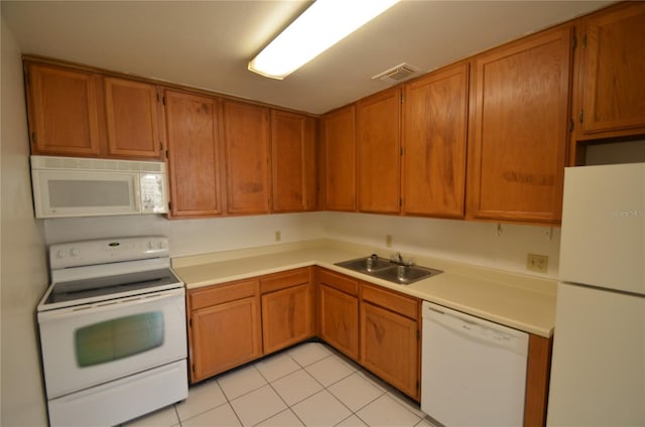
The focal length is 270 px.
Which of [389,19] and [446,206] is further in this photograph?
[446,206]

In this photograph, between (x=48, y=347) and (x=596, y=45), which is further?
(x=48, y=347)

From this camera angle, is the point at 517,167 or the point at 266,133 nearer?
the point at 517,167

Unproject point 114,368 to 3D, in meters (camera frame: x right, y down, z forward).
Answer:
(-1.32, 0.98, 1.69)

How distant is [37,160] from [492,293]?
9.67ft

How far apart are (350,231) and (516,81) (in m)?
2.02

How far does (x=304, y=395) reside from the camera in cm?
200

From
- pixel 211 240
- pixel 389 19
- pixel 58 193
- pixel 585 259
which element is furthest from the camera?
pixel 211 240

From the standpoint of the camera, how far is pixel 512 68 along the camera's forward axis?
4.95 feet

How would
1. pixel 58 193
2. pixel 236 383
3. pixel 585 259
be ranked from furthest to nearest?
pixel 236 383
pixel 58 193
pixel 585 259

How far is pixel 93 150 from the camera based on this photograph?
5.98ft

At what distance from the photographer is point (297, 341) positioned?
8.40ft

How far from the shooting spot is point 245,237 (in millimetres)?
2783

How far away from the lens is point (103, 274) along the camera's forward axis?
1968 mm

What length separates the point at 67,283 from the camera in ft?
6.04

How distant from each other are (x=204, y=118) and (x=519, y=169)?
230cm

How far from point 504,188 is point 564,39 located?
78 cm

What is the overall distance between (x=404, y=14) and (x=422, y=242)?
1.71 m

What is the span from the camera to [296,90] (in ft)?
7.20

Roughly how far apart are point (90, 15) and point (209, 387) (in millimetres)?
2480

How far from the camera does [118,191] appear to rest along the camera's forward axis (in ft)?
6.14

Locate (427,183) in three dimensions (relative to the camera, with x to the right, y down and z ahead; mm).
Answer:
(778, -220, 1963)

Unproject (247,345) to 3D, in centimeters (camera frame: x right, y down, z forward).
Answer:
(-64, 113, 227)
